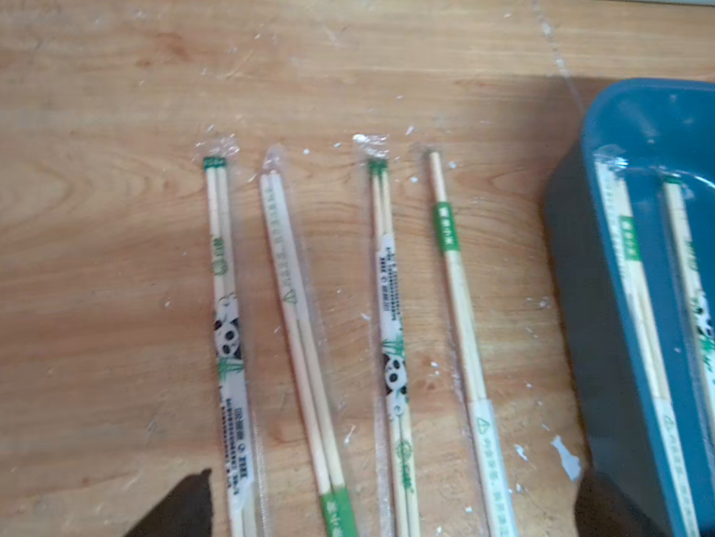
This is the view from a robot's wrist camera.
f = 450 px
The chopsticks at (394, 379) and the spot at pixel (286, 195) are 107 mm apart.
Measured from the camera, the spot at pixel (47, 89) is 246 mm away.
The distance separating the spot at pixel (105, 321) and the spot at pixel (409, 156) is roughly 174 mm.
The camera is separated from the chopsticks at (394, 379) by 219 mm.
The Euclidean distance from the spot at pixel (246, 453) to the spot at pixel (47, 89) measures 204 mm.
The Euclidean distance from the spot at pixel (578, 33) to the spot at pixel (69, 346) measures 359 mm.
